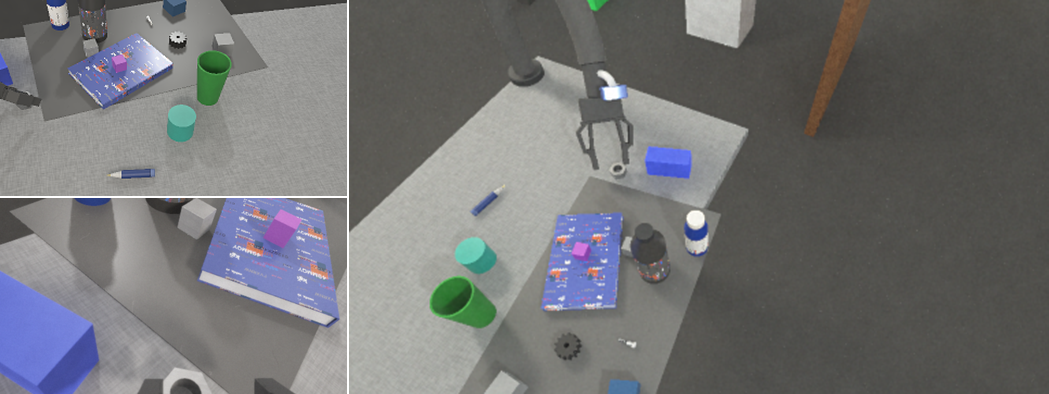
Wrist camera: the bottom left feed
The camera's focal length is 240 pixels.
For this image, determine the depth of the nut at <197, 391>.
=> 15.7cm.
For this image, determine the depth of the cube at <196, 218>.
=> 25.5cm.
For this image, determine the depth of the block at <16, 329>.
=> 12.2cm.
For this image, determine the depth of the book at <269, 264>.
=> 24.2cm.
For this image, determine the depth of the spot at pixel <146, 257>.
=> 24.1cm.
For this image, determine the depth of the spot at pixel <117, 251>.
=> 23.8cm.
